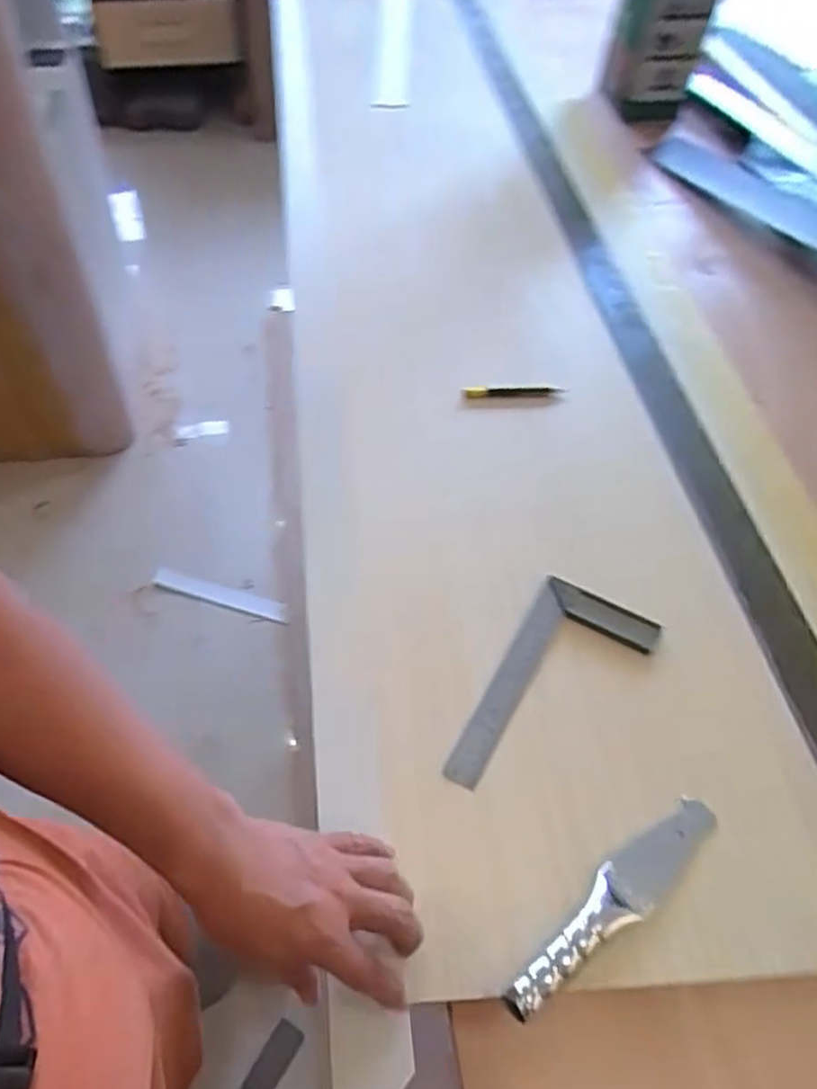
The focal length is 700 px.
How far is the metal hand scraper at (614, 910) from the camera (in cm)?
46.0
